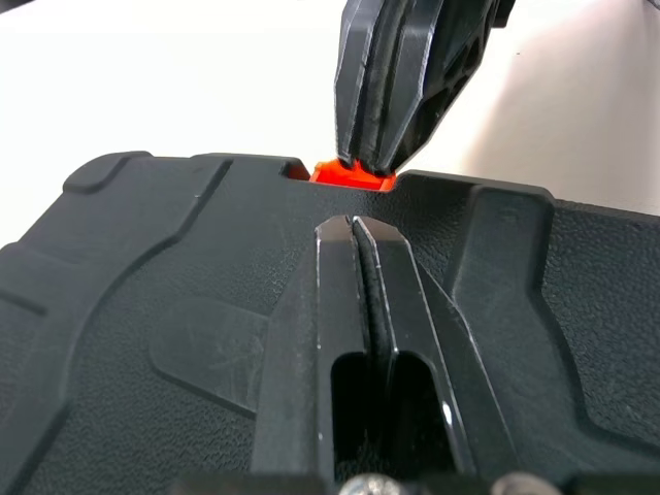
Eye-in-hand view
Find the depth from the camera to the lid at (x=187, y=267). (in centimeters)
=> That's 13.0 centimeters.
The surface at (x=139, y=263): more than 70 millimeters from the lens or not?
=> yes
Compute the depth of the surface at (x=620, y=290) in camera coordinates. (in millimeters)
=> Its depth is about 94 millimeters.
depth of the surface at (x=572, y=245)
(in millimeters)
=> I'd say 103 millimeters.
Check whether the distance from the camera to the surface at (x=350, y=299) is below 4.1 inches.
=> yes
